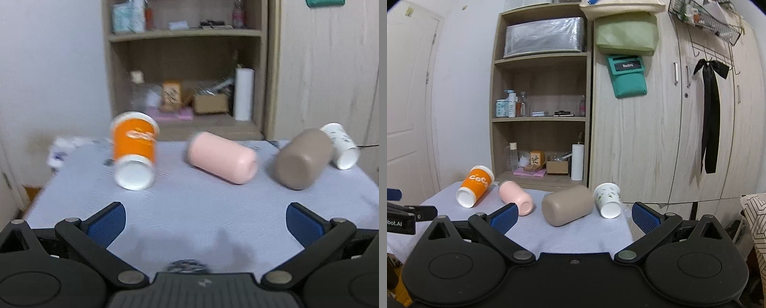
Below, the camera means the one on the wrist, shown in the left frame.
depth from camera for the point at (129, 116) around 44.1 cm
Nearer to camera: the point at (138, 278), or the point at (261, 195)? the point at (138, 278)
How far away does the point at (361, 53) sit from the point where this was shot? around 59.3 cm
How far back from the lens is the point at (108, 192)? around 37.4 cm
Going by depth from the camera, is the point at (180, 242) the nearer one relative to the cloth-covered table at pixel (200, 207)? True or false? true
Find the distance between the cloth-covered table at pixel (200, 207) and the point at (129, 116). around 21.0 cm
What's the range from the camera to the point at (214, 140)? around 39.6 cm
